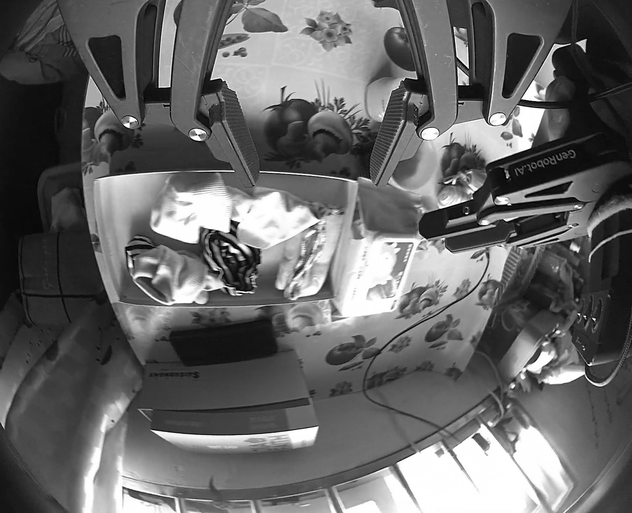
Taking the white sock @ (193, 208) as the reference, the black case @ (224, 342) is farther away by 0.123 meters.
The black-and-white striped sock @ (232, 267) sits 0.254 meters from the camera.
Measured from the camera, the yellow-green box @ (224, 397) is 0.281 meters away.
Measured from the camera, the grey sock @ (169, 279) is 0.205 meters away.
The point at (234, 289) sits 0.254 meters from the camera.
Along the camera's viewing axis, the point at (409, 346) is 0.491 meters out.
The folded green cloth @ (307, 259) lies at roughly 0.255 meters from the camera.
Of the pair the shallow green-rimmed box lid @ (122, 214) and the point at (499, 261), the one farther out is the point at (499, 261).
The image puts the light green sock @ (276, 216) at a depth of 0.243 meters.
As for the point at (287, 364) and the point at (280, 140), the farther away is the point at (287, 364).
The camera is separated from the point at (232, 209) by 0.225 meters.
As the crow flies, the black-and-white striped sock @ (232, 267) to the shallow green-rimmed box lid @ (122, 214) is 0.148 meters.
